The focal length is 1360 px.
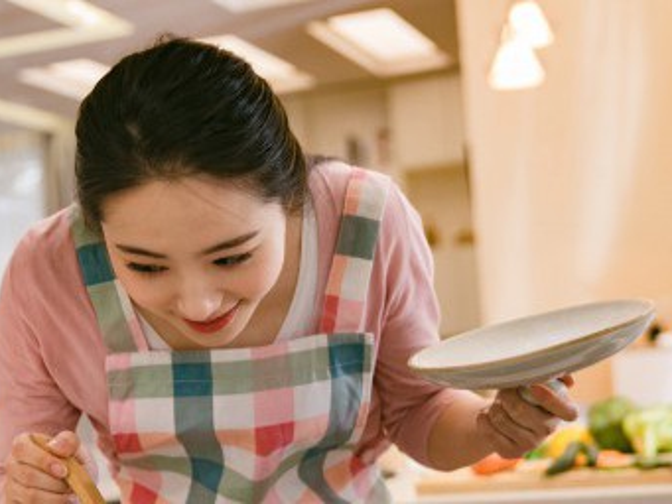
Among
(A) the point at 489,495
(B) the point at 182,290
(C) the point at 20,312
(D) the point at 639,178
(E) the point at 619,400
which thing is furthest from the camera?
(D) the point at 639,178

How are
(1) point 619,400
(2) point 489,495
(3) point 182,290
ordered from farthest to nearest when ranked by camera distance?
(1) point 619,400 → (2) point 489,495 → (3) point 182,290

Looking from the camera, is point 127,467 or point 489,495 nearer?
point 127,467

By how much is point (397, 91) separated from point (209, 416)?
19.8ft

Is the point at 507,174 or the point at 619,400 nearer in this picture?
the point at 619,400

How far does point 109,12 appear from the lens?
546cm

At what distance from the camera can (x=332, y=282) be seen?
1252 mm

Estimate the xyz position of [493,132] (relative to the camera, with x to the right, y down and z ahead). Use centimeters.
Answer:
(56, -43, 492)

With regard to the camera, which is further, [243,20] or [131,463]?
[243,20]

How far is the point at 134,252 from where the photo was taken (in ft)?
3.43

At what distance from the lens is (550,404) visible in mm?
1077

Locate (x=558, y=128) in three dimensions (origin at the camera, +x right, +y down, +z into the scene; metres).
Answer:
(0.79, -0.44, 4.91)

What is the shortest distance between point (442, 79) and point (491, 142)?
2.22 metres

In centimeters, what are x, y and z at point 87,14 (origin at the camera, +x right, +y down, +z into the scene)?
(-101, -97, 551)

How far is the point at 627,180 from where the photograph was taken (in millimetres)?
4866

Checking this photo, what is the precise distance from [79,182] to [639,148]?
397 centimetres

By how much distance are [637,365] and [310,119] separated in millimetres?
3451

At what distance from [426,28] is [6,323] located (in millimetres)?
5070

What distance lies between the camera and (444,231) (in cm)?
701

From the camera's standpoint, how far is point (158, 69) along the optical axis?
1071 mm

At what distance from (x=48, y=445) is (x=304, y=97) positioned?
6.34 metres

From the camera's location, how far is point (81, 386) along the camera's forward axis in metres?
1.27

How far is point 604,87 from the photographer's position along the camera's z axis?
4.89 m
